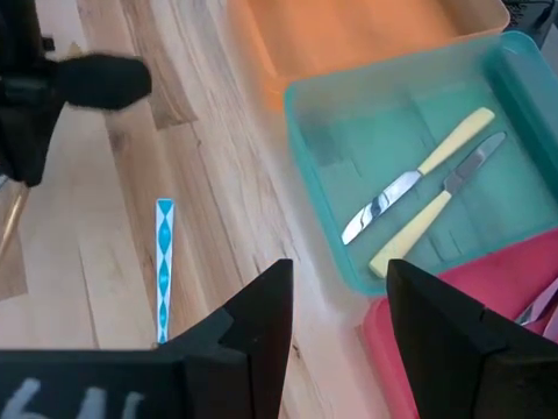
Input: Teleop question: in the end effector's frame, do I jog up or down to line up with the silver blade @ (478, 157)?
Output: down
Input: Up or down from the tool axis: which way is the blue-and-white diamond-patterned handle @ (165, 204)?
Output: down
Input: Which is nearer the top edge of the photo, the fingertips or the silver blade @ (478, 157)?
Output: the silver blade @ (478, 157)
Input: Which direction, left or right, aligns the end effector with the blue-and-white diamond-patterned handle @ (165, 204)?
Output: left
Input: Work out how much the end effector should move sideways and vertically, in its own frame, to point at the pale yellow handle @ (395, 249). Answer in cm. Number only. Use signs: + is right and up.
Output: [7.0, -9.6]
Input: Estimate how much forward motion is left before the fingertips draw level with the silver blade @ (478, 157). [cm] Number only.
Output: 28.6
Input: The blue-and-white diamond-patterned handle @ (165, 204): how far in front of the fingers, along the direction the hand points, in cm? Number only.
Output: 22.2
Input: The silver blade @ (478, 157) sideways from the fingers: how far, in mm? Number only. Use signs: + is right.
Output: 167
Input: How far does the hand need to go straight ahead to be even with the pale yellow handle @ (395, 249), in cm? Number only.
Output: 21.1
